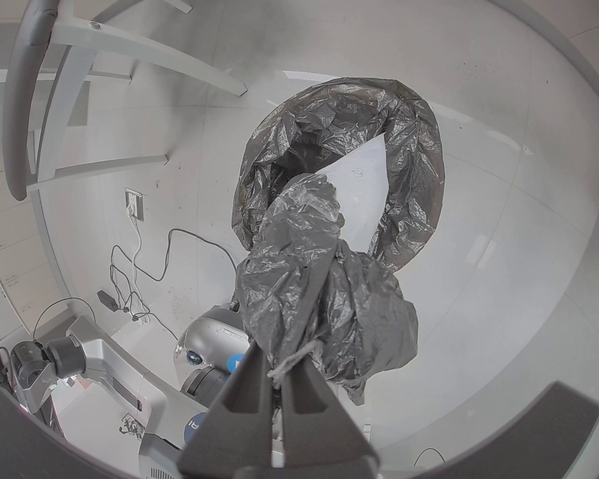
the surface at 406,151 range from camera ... 0.187 m
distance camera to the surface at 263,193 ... 0.229 m
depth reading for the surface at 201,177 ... 0.524 m
